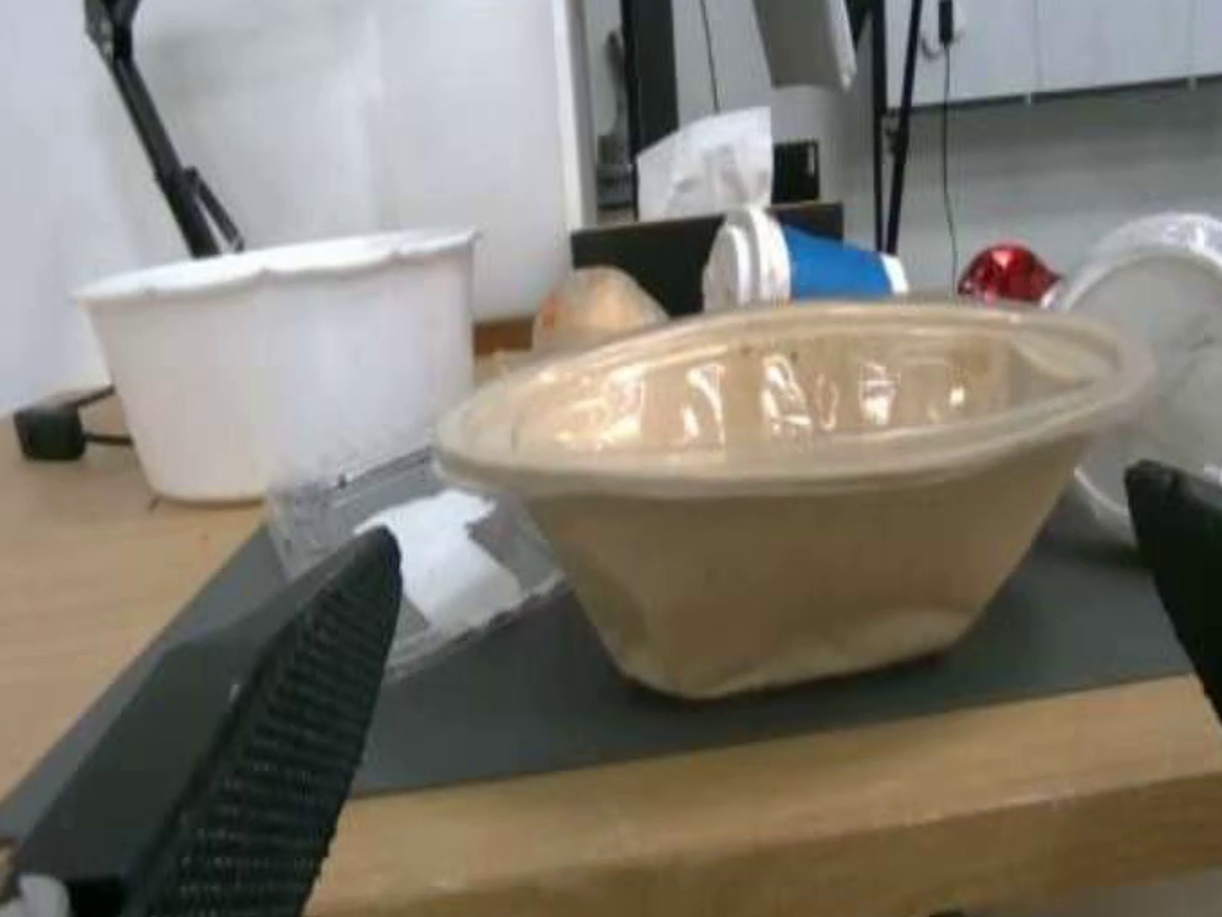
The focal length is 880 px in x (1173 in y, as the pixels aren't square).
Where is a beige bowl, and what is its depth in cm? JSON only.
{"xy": [777, 495], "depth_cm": 18.4}
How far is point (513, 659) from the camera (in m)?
0.27
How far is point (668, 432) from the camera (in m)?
0.29
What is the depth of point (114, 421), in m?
0.63
